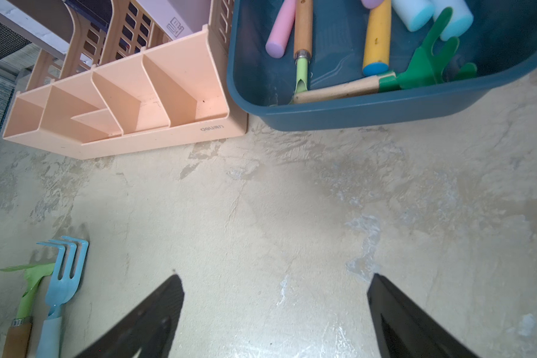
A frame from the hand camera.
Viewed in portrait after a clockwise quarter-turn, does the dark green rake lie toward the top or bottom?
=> bottom
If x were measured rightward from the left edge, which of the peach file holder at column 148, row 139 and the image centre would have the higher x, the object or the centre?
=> the centre
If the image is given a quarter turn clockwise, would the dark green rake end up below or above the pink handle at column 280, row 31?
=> below
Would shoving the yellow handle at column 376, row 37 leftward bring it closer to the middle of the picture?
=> yes
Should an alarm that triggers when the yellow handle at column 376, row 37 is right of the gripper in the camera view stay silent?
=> no
